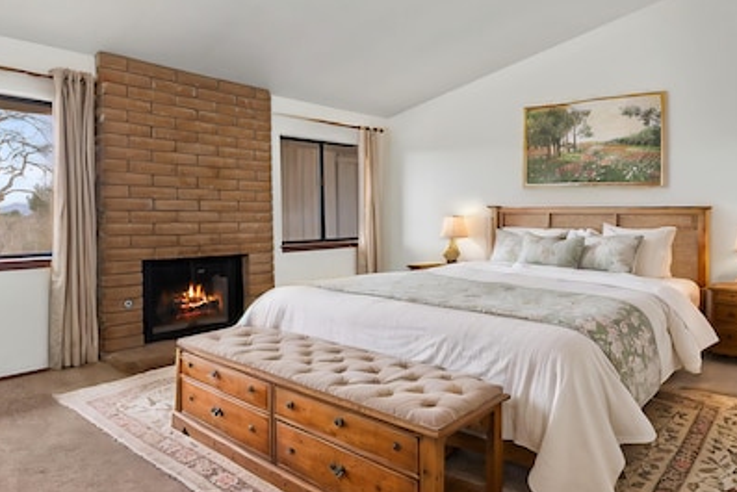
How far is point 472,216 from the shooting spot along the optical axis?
5856mm

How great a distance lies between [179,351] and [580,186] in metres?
3.82

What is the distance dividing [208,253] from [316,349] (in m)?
2.46

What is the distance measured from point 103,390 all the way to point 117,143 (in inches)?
71.0

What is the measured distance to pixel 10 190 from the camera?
378 centimetres

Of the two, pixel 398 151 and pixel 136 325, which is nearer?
pixel 136 325

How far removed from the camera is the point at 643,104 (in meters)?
4.80

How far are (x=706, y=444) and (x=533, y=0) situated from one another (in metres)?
3.19

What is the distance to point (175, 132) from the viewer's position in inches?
176

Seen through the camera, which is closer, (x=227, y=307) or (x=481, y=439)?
(x=481, y=439)

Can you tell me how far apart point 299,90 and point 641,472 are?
416 cm

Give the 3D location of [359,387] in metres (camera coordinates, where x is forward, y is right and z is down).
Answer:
(2.11, -0.04, 0.52)

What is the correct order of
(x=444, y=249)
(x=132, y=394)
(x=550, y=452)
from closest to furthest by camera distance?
(x=550, y=452) → (x=132, y=394) → (x=444, y=249)

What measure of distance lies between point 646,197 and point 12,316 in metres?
4.96

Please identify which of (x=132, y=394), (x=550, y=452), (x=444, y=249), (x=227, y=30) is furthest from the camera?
(x=444, y=249)

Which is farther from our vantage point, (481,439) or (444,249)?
(444,249)

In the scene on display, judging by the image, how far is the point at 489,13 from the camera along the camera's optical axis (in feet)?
14.4

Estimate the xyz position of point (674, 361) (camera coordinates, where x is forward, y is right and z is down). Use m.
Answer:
(3.36, 1.74, 0.65)

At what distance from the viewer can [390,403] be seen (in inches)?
76.6

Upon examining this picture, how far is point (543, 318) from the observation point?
2.56 meters

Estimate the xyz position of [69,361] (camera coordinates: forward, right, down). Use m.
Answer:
(3.89, -2.12, 0.81)

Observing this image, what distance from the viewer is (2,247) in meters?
3.75

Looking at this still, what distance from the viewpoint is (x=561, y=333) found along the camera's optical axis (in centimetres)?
234
